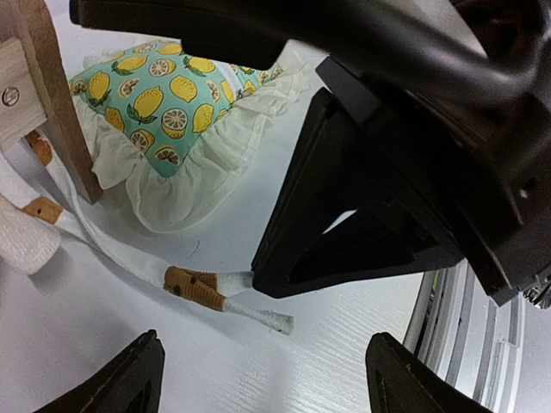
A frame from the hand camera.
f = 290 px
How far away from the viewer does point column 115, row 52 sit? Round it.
approximately 24 centimeters
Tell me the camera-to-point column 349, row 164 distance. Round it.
approximately 6 centimeters
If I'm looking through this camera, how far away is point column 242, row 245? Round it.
approximately 19 centimeters
